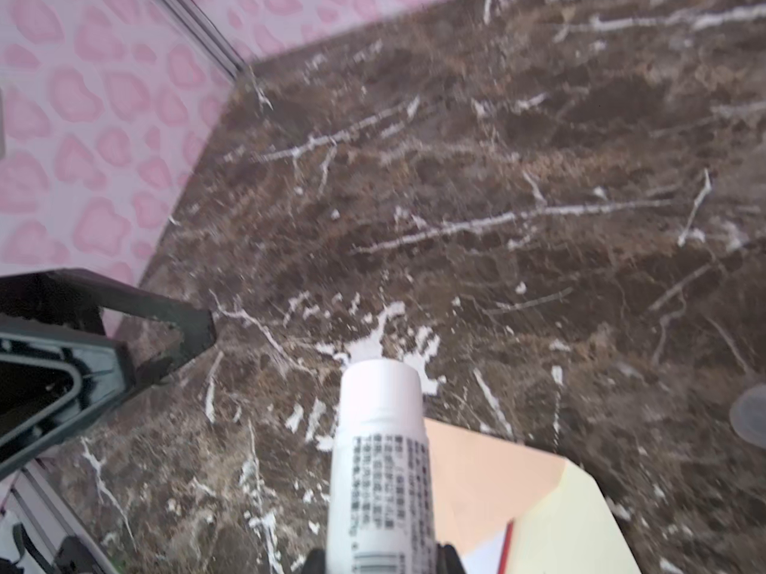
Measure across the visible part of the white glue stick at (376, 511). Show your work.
Real size ≈ 2.3 cm
Edge pixels: (329, 511), (433, 511)
Apparent size = 433 - 329 = 104 px
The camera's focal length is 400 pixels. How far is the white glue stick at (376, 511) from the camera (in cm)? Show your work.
Depth = focal length · real size / apparent size = 400 · 2.3 / 104 = 8.8 cm
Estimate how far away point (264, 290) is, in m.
0.47
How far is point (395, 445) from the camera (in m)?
0.10
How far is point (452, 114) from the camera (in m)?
0.42
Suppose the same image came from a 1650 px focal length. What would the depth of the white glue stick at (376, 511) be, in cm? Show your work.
Depth = focal length · real size / apparent size = 1650 · 2.3 / 104 = 36.5 cm
